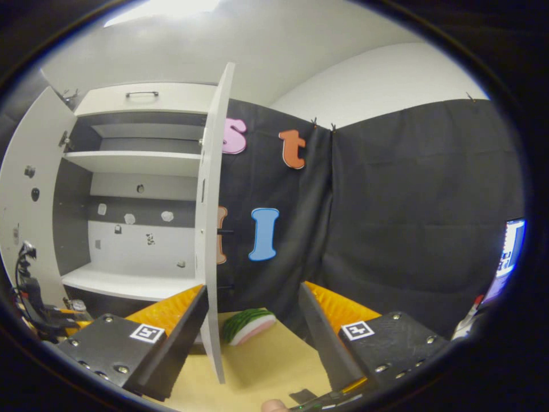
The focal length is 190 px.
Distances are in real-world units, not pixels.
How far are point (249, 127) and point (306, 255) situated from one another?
33.14 inches

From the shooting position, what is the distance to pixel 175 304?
97 millimetres

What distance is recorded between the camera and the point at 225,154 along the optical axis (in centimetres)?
80.1

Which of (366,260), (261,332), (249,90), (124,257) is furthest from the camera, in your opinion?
(249,90)

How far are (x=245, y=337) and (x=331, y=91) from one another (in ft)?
6.997

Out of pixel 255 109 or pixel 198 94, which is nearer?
pixel 198 94

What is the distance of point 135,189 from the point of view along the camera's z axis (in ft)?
1.749

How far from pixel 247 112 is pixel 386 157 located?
79.4cm

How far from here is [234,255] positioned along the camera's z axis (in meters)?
0.787

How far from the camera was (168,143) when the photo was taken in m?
0.583

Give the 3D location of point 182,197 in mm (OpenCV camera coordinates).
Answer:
(-343, -40, 627)

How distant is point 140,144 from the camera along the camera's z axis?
53.0 centimetres

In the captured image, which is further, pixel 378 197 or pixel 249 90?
pixel 249 90

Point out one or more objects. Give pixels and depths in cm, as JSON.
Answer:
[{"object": "watermelon slice toy", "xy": [244, 325], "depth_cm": 56.9}]

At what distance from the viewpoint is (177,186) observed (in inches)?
24.30

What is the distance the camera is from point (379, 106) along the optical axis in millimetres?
970

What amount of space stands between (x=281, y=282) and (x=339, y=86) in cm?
189.1

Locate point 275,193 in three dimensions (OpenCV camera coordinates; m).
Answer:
(0.008, -0.073, 0.912)
